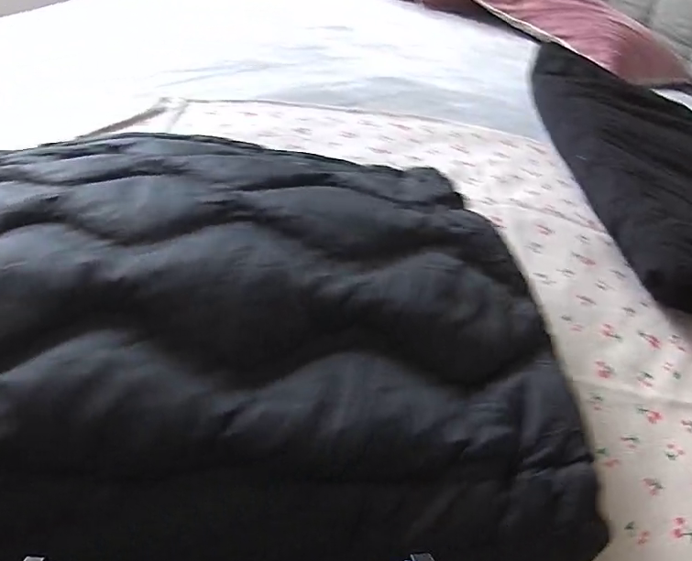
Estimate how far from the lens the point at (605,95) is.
69.4 centimetres.

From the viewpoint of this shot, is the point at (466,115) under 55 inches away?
Yes.

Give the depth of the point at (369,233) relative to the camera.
25.0 centimetres.

